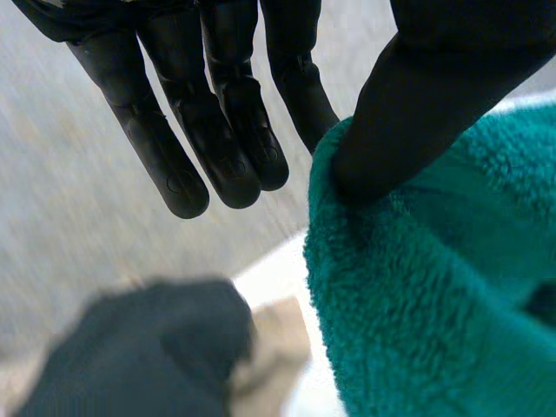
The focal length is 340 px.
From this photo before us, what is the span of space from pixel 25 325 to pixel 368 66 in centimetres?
86.6

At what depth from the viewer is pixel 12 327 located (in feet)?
1.945

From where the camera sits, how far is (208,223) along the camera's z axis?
69.2cm

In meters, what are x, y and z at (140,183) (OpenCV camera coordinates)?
(-0.260, -0.052, 0.638)

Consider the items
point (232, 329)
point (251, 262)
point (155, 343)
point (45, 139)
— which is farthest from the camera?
point (251, 262)

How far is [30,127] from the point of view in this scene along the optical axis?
0.567 meters

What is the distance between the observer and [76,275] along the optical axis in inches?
24.34

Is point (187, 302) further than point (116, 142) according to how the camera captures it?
No

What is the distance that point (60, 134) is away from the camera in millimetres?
583

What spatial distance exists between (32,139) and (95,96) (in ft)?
0.410

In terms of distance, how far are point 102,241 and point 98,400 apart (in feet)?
1.440

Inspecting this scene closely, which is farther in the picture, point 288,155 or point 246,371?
point 288,155

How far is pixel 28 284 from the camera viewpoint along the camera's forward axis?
0.592 meters

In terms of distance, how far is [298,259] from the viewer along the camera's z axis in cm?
65.6

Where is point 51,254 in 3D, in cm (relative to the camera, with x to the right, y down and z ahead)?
(-40.3, 7.6, 59.9)

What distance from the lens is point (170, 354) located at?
0.926 feet

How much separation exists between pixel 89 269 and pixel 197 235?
204 mm
